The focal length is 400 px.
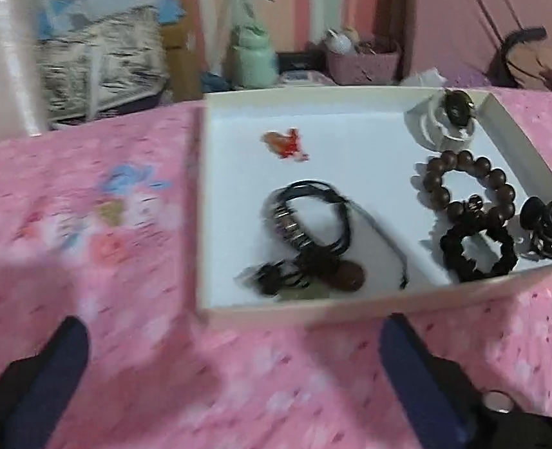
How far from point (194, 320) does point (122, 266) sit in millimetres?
73

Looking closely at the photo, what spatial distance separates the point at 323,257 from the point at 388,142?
0.579 feet

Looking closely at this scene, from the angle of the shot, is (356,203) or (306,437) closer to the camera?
(306,437)

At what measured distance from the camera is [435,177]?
331mm

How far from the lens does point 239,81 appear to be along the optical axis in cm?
101.0

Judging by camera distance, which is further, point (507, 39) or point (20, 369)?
point (507, 39)

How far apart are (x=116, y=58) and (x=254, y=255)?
1.513 ft

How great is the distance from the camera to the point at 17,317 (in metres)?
0.25

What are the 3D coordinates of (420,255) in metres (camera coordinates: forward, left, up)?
(0.300, -0.114, -0.024)

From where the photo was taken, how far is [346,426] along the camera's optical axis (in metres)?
0.22

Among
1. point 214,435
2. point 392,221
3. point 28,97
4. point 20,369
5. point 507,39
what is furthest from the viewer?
point 507,39

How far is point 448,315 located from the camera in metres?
0.27

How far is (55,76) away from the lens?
0.54 m

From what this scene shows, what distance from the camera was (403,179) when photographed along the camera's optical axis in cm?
35.5

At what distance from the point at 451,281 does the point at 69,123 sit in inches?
24.08

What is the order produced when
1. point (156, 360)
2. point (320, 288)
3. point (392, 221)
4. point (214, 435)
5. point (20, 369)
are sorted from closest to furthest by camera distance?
point (20, 369) → point (214, 435) → point (156, 360) → point (320, 288) → point (392, 221)

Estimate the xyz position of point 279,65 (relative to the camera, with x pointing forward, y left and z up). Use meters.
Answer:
(1.040, -0.017, 0.436)

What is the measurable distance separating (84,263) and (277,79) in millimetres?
873

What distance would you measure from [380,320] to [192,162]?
21.7cm

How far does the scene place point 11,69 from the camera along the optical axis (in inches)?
15.61

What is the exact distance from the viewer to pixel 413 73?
97.0 cm

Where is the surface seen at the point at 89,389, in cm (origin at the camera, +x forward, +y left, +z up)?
(22.1, 11.7, -10.8)
